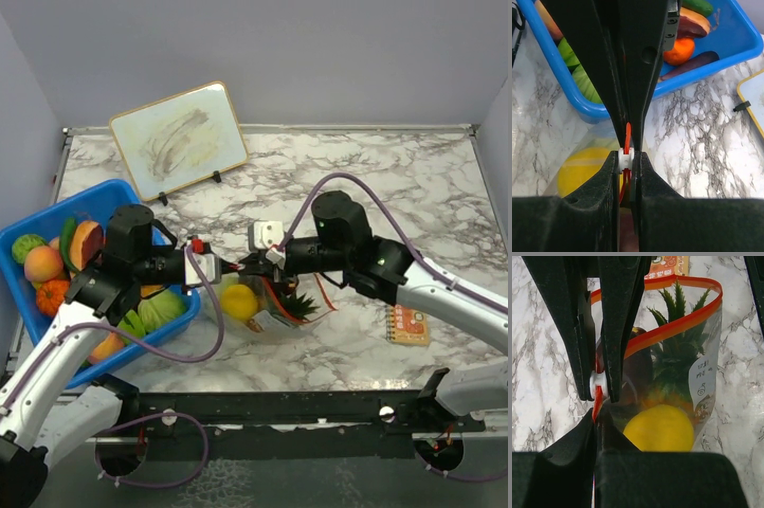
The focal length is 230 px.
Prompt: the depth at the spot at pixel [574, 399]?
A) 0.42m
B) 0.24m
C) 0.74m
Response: A) 0.42m

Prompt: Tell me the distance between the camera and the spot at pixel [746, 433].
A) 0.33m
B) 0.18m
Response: A) 0.33m

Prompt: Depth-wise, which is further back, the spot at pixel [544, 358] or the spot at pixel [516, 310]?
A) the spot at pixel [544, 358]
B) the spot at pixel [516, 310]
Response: B) the spot at pixel [516, 310]

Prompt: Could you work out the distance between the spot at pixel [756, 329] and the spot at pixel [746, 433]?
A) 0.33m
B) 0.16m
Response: B) 0.16m

